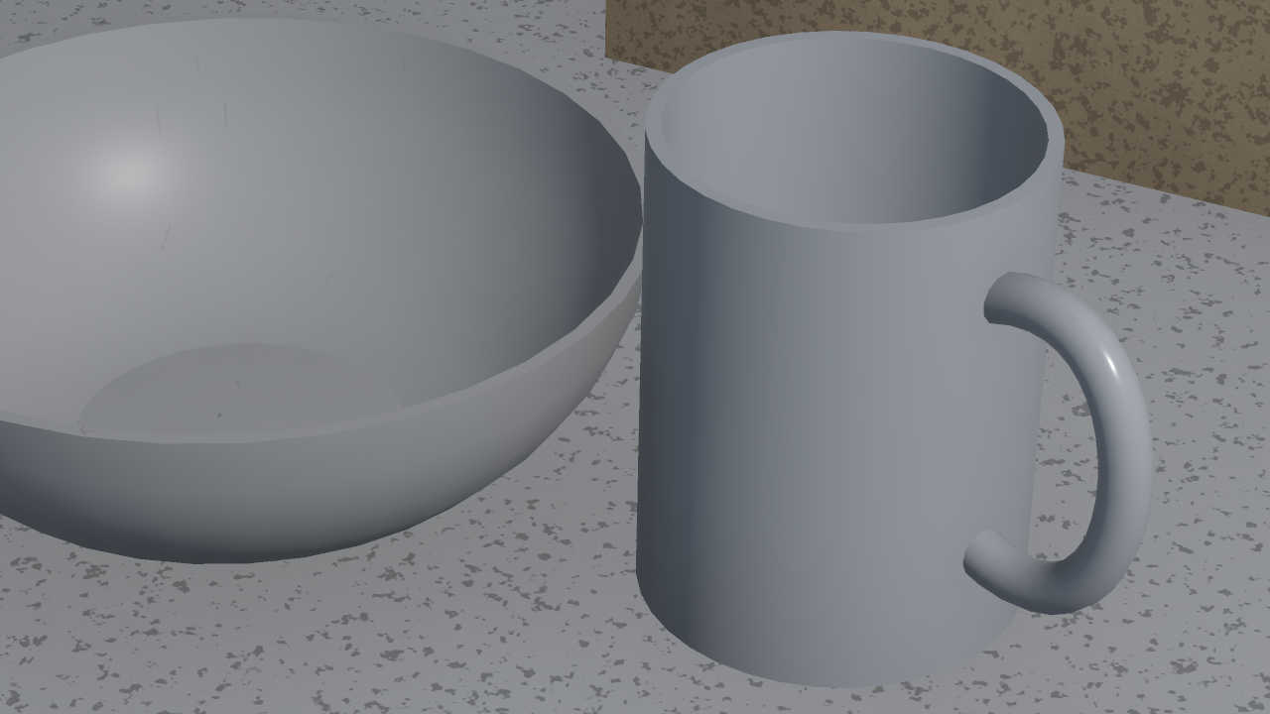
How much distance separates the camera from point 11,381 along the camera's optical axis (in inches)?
29.93

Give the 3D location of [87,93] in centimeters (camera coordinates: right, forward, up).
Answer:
(-12.0, 79.1, 5.8)

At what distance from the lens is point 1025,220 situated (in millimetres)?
650

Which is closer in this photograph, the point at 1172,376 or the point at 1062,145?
the point at 1062,145

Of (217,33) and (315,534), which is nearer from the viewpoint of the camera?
(315,534)

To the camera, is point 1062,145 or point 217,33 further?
point 217,33

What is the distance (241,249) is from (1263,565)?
0.769 ft

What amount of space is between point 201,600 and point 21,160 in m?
0.13

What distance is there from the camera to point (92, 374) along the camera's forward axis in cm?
76.9

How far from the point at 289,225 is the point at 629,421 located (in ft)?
0.30

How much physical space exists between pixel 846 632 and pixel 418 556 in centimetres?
9.4

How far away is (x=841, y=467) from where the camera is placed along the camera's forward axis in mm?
662

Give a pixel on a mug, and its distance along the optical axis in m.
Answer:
(861, 361), 0.650 m

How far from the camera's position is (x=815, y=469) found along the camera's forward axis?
66.3 centimetres

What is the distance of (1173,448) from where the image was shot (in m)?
0.76

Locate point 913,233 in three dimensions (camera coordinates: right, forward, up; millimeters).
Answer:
(49, 636, 22)

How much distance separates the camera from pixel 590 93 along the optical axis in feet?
2.92

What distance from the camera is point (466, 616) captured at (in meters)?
0.71
